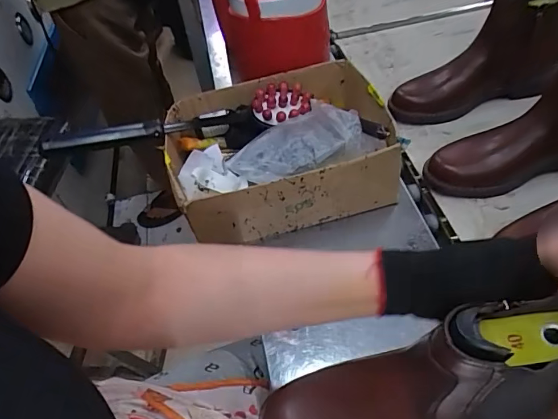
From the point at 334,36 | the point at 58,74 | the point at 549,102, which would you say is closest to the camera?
the point at 549,102

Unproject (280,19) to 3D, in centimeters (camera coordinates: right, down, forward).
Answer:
(0.1, -25.0, 58.8)

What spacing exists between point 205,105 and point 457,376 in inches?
18.70

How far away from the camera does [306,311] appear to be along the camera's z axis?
0.339 metres

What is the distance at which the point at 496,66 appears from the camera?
0.673 meters

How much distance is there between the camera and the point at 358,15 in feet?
3.262

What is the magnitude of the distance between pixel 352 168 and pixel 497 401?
0.272 metres

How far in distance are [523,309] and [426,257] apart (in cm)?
7.6

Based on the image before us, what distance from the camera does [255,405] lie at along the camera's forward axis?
18.27 inches

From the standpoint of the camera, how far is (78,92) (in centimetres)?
122.7

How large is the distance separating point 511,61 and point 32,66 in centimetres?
121.8

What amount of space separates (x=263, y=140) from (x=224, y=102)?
12.6 centimetres

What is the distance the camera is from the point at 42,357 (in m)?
0.199

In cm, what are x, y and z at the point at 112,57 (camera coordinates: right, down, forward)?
(-39.6, -36.1, 105.0)

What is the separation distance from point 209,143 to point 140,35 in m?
0.671

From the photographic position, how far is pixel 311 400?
0.396 meters

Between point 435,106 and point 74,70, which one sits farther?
point 74,70

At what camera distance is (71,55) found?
111.1cm

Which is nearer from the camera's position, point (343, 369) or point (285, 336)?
point (343, 369)

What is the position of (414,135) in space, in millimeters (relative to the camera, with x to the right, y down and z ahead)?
(210, -114, 699)

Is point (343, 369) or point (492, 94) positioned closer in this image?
point (343, 369)

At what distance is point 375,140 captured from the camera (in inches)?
21.25

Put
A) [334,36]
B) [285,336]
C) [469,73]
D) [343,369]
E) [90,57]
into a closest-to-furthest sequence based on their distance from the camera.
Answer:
[343,369], [285,336], [469,73], [334,36], [90,57]
